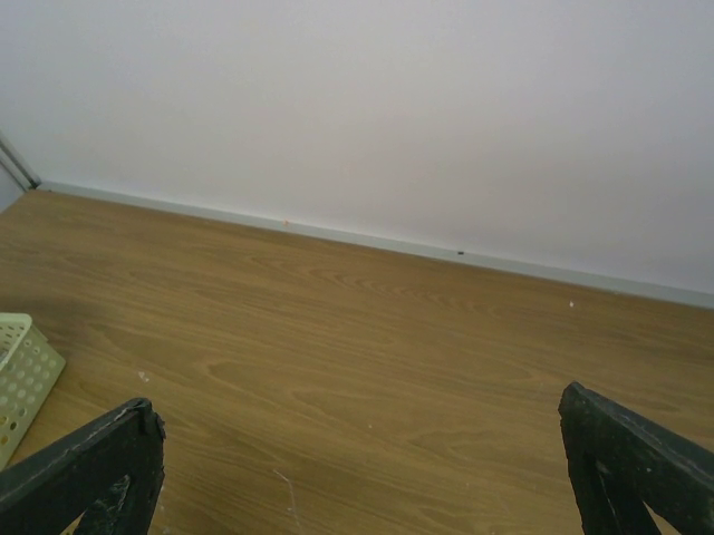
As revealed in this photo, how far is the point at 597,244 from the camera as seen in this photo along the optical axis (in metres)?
0.520

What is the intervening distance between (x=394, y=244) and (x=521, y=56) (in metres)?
0.292

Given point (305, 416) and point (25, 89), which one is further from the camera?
point (25, 89)

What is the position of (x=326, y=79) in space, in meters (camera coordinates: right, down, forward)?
(-0.035, -0.206, 0.472)

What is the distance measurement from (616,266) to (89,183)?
0.854 m

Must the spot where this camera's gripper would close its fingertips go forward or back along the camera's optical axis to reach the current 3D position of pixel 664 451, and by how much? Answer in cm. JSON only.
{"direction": "back", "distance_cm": 3.1}

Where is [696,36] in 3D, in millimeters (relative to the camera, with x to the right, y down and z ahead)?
(264, -182, 339)

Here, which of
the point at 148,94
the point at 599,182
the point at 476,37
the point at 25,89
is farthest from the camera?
the point at 25,89

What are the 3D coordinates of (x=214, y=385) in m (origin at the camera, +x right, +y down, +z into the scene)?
(-0.163, 0.132, 0.494)

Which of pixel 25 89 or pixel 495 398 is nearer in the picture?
pixel 495 398

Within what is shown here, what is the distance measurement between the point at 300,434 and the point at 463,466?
0.164m

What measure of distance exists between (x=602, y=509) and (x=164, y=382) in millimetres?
508

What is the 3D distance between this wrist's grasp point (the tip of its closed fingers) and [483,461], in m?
0.368

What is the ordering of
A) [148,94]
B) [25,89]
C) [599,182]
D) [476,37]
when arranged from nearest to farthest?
[476,37] → [599,182] → [148,94] → [25,89]

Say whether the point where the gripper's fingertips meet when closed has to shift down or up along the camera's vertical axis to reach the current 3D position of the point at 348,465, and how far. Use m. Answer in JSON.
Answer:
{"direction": "down", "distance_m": 0.158}

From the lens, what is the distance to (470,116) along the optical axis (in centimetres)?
45.1

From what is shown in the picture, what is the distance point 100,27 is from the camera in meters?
0.516

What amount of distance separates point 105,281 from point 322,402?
0.379 meters

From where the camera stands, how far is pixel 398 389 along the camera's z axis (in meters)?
0.467

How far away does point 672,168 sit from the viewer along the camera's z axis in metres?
0.422

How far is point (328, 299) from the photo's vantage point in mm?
556

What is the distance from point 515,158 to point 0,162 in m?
0.875

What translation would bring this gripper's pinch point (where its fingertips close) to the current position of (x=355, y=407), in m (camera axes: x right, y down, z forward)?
(-0.004, 0.113, 0.364)

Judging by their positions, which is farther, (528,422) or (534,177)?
(534,177)

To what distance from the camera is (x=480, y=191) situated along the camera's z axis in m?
0.518

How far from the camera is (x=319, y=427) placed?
17.69 inches

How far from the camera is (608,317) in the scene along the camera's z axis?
498 millimetres
